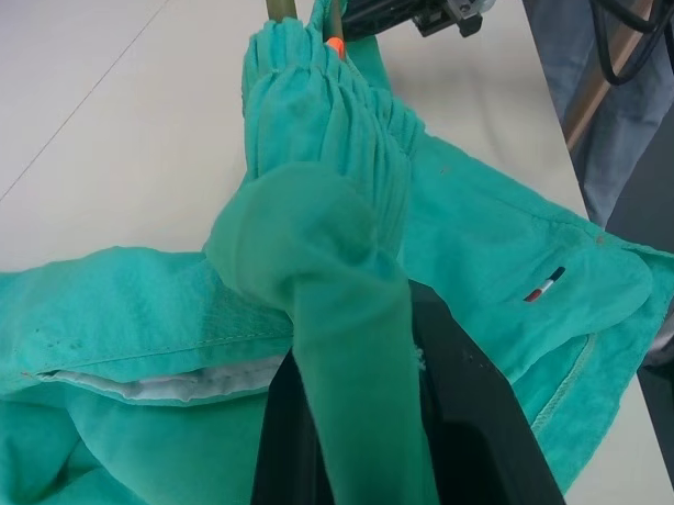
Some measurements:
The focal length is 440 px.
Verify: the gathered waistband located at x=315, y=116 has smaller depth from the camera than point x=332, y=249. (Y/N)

N

